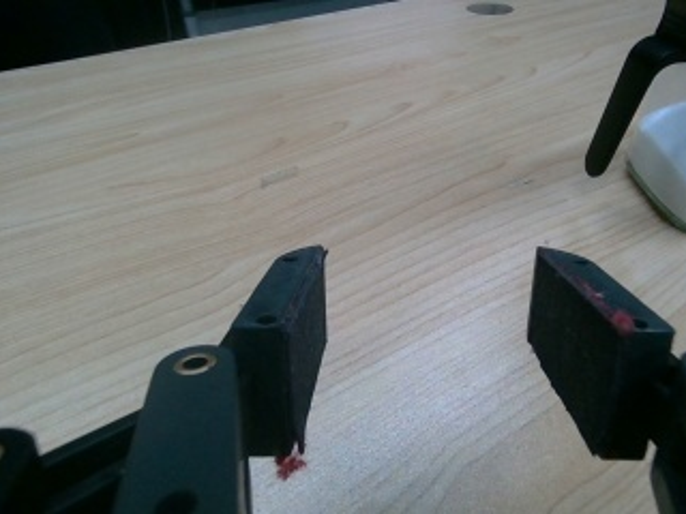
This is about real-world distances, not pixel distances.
Straight-line distance, the spot at pixel [187, 311] to the spot at pixel [101, 168]: 13.6 cm.
Straight-line distance, the spot at pixel [515, 35] to the spot at pixel [140, 277]: 38.3 cm.
Straight-line distance, the spot at pixel [262, 384] to the spot at pixel [50, 303]: 15.9 cm.
Judging by eye, the spot at pixel [187, 311] is 18.5 cm from the camera.
The distance between the lens and the spot at pixel [101, 168] is 27.3 cm.
From where the picture was taken, the spot at pixel [541, 76] is about 33.6 cm away.
